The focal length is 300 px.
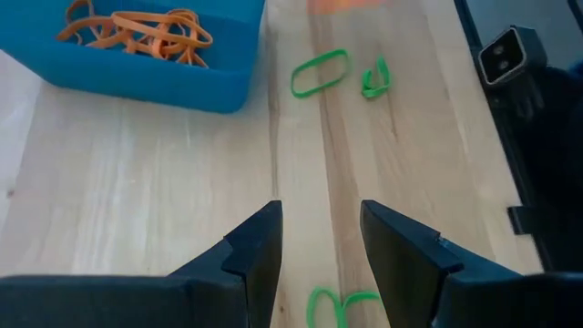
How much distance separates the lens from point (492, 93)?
1.006ft

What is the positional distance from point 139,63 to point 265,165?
11.5 cm

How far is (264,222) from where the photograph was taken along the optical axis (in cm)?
8.5

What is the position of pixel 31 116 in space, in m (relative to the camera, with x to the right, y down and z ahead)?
(-0.207, -0.040, 0.230)

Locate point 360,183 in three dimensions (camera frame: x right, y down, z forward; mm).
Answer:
(57, 14, 253)

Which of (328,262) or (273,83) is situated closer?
(328,262)

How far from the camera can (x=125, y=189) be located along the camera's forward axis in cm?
22.1

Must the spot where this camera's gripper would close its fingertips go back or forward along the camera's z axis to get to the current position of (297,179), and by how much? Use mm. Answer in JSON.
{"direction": "forward", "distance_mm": 136}

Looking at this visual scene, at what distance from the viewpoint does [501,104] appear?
0.991 feet

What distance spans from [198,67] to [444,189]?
228mm

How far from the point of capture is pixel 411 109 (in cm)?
28.9

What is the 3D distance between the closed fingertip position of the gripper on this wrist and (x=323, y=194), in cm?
13.5

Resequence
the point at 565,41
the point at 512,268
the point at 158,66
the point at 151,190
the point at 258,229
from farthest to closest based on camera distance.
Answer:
1. the point at 565,41
2. the point at 512,268
3. the point at 151,190
4. the point at 158,66
5. the point at 258,229

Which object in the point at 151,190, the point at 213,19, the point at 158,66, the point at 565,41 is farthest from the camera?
the point at 565,41

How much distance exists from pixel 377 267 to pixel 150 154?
0.204 m

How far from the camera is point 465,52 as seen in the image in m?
0.330

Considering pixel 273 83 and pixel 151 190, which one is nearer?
pixel 151 190

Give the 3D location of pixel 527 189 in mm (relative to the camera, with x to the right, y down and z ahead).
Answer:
(222, 21, 277)

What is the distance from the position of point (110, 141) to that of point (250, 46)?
15.0 centimetres

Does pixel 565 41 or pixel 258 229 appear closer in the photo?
pixel 258 229

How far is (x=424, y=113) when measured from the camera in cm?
29.0

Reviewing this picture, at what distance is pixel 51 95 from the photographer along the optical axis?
0.238 metres

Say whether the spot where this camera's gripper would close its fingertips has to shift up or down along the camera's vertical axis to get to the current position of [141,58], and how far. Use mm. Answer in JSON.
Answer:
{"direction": "up", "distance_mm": 89}

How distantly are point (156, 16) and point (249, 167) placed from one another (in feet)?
0.513

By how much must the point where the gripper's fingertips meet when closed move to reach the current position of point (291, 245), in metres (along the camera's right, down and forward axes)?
(-0.012, 0.041, 0.116)

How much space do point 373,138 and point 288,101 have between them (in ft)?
0.277

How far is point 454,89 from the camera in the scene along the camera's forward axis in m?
0.308
